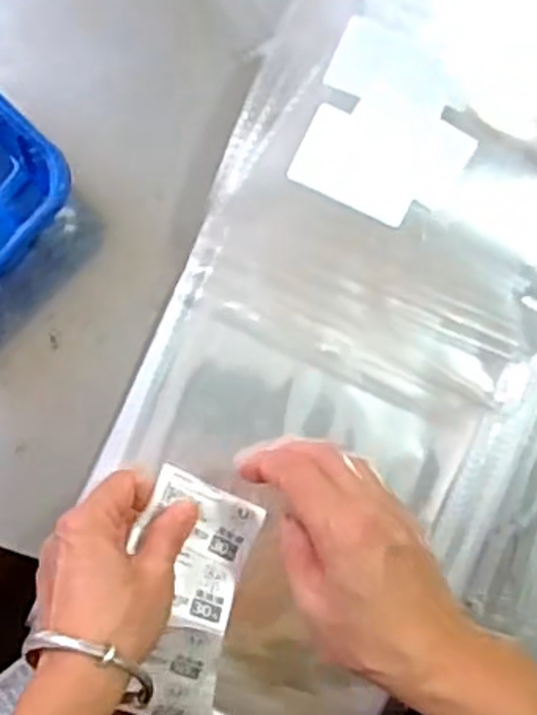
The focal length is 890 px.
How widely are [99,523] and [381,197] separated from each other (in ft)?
0.692

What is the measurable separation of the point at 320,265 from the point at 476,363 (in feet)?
0.329

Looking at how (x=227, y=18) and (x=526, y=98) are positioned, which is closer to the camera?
(x=526, y=98)

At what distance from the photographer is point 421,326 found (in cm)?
49.3

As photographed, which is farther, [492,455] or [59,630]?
[492,455]

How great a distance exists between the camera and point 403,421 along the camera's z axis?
0.484 meters

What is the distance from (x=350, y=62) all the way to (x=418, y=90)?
37 mm

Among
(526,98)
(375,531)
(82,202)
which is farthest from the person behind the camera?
(82,202)

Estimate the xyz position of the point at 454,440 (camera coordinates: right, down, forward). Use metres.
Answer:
(0.101, 0.046, 0.485)

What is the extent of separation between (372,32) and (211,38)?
9.9cm

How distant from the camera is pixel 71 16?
520 mm

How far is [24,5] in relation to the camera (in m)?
0.517

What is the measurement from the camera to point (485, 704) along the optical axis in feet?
1.181

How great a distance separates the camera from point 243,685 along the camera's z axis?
19.11 inches

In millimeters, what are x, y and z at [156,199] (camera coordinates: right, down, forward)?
(-64, -89, 513)

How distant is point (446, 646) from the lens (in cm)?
37.2

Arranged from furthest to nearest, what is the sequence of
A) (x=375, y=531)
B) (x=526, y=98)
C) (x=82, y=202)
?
(x=82, y=202) > (x=526, y=98) > (x=375, y=531)

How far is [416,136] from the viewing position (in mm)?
456

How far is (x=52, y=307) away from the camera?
507 millimetres

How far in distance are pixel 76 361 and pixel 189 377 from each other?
0.221 feet

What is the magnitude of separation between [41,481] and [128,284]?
0.400 feet

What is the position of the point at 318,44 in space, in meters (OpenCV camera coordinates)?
(0.025, -0.155, 0.463)
